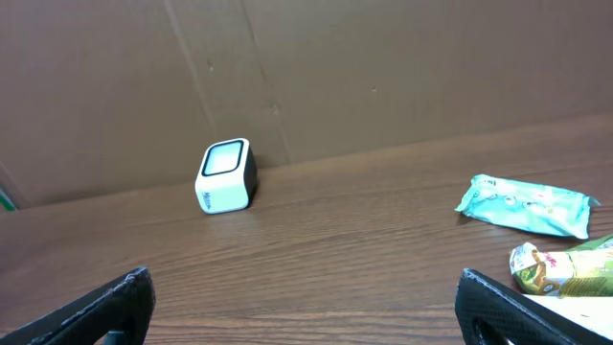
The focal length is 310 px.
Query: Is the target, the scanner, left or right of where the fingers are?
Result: left
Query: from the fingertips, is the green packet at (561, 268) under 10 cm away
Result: No
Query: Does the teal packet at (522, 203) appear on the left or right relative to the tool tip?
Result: right
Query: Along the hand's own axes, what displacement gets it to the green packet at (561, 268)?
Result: 19.9 cm right, then 9.7 cm down, then 11.5 cm forward
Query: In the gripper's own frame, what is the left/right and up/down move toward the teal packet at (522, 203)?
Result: 23.3 cm right, then 9.7 cm down
